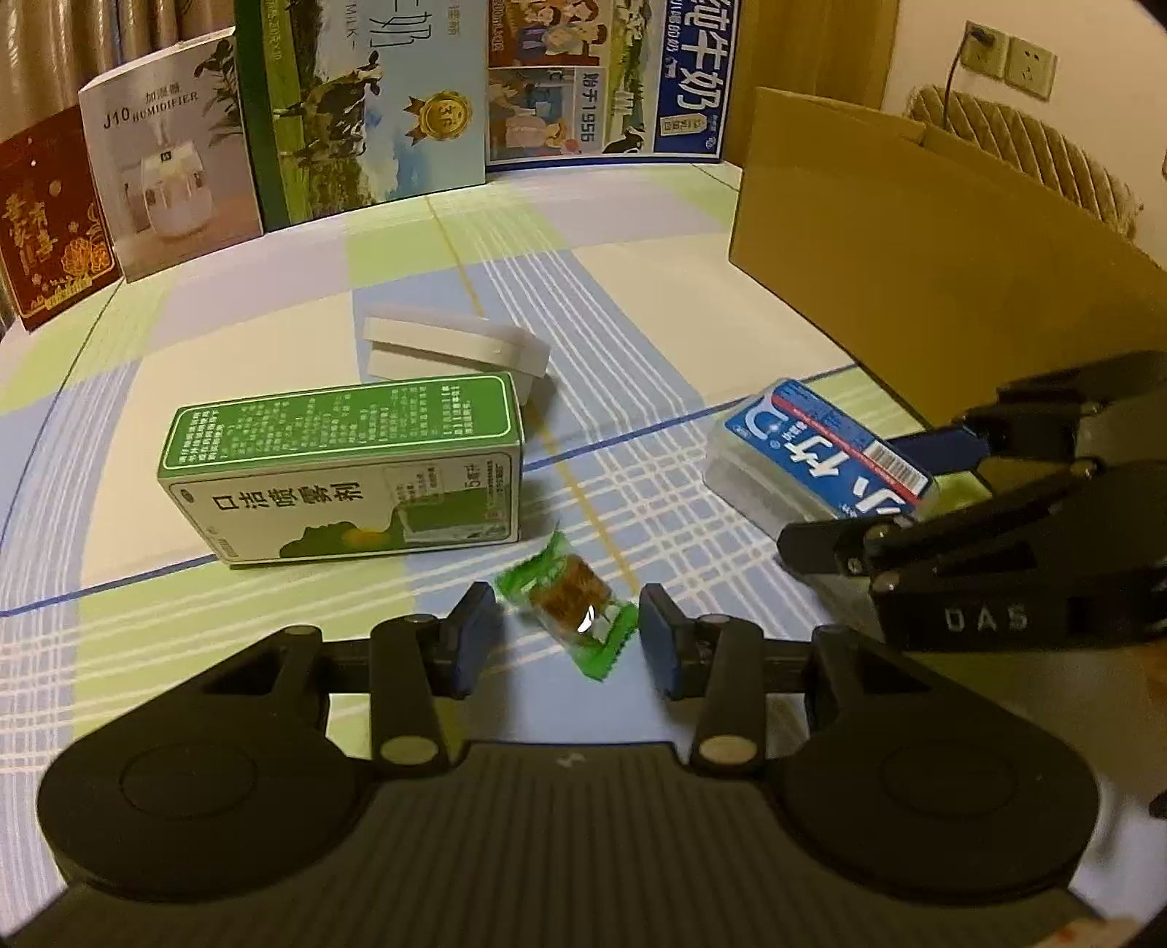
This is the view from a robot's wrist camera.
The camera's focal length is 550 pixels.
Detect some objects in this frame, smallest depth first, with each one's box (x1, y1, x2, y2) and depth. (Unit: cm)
- green milk carton box: [158, 374, 524, 564]; 14.8 cm
- green candy wrapper: [495, 529, 638, 680]; 15.6 cm
- blue milk box: [705, 379, 937, 632]; 17.8 cm
- brown cardboard box: [730, 90, 1167, 425]; 19.8 cm
- blue milk box: [230, 0, 486, 231]; 33.4 cm
- blue milk box: [487, 0, 740, 168]; 42.8 cm
- beige curtain: [724, 0, 899, 165]; 59.2 cm

